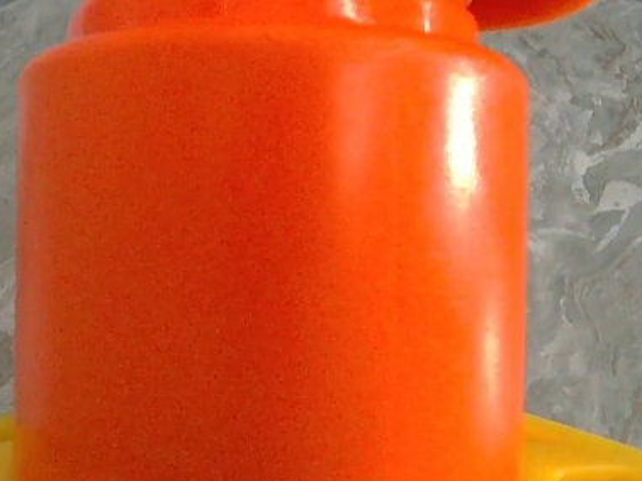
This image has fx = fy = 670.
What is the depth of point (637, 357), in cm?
31.9
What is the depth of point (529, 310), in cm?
34.2
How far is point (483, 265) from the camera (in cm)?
5.3
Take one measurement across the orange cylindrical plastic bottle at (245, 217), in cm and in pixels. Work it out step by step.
True size ≈ 4.5 cm
Edge pixels: (18, 213), (526, 224)
Size in pixels = √((526 - 18)² + (224 - 213)²) = 508 px
